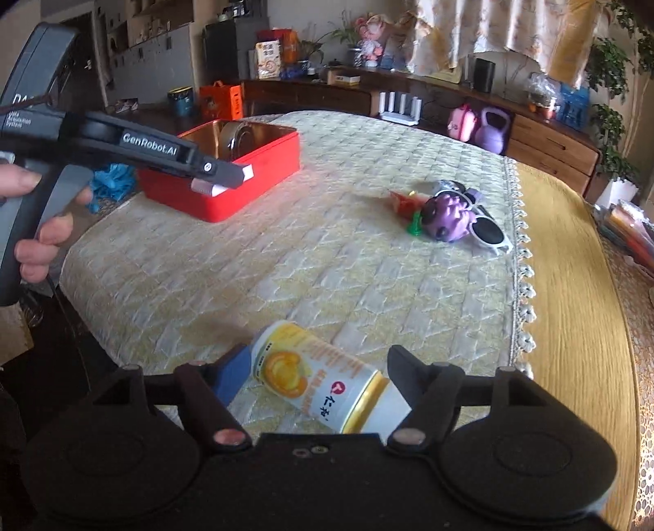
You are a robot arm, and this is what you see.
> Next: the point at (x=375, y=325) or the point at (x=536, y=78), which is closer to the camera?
point at (x=375, y=325)
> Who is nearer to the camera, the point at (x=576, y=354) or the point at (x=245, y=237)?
point at (x=576, y=354)
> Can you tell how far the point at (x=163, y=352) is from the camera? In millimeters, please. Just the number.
219
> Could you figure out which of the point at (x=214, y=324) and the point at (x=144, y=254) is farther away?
point at (x=144, y=254)
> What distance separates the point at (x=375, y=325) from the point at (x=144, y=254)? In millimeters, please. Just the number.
260
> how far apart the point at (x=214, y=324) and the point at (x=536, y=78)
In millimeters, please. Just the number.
1855
